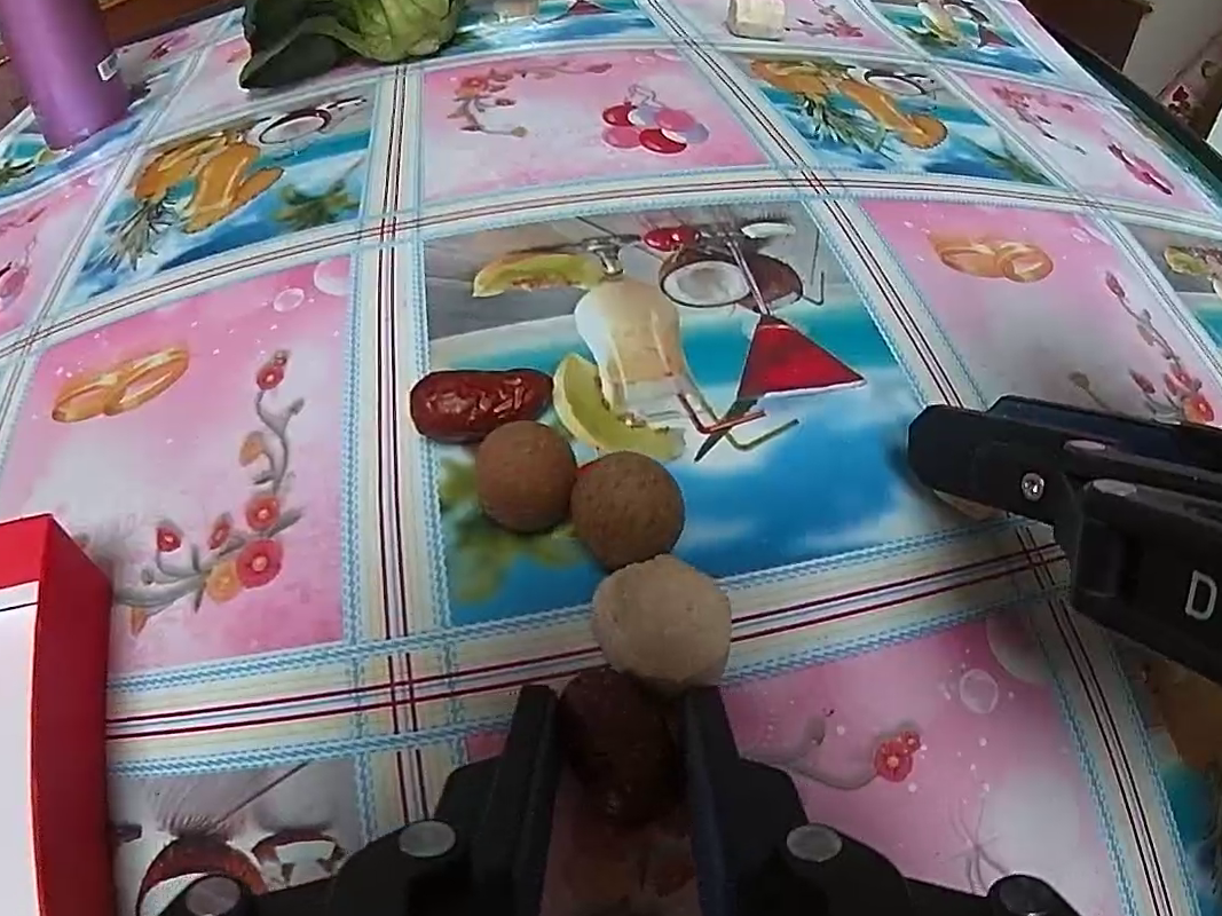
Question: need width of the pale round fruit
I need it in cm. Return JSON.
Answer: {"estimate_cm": 2.5}

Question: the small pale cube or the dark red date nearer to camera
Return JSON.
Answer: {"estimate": "dark red date"}

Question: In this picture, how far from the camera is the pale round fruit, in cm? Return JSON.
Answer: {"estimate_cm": 12.4}

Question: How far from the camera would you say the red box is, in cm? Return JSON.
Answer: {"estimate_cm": 11.3}

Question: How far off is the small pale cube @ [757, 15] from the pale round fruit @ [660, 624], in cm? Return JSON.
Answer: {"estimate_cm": 34.0}

